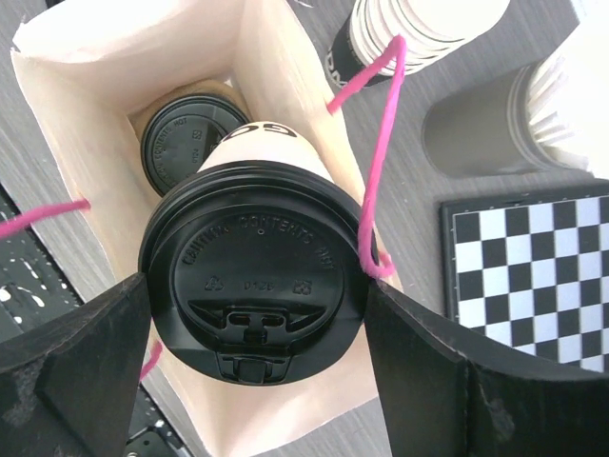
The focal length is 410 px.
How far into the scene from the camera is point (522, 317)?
55.0 cm

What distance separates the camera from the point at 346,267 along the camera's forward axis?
0.450ft

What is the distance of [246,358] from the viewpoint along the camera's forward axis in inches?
5.80

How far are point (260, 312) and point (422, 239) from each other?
16.41 inches

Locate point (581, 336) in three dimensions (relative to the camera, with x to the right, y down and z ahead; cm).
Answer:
(36.9, 14.5, 58.0)

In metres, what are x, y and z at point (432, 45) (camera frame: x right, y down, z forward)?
(0.095, -0.137, 0.319)

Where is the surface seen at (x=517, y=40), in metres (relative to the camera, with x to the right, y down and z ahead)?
(0.268, -0.239, 0.548)

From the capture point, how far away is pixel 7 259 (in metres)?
0.388

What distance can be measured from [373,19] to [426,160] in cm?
22.2

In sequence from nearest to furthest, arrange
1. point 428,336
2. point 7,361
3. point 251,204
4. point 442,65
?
1. point 7,361
2. point 428,336
3. point 251,204
4. point 442,65

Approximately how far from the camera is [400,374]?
0.109 metres

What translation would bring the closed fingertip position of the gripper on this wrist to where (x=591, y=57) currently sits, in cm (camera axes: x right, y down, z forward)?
(22.7, -14.6, 17.5)

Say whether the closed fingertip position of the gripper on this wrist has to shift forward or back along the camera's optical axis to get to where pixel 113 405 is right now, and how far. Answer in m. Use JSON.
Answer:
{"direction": "back", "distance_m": 0.046}

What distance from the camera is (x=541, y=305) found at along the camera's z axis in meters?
0.557

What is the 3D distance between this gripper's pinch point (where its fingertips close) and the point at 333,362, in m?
0.041

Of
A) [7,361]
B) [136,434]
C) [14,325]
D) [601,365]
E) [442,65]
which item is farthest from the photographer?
[601,365]

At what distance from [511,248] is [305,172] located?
48.3 centimetres

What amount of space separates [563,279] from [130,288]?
59.3 cm

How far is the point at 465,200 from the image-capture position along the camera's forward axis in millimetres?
520

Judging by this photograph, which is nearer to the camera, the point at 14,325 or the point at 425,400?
the point at 425,400

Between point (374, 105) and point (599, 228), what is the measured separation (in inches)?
13.66

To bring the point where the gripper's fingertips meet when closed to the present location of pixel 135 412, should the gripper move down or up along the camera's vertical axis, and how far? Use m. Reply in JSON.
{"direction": "down", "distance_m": 0.184}

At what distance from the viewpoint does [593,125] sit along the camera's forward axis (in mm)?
323

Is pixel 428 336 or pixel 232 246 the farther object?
pixel 232 246

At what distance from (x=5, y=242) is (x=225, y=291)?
1.221 feet

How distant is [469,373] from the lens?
0.074m
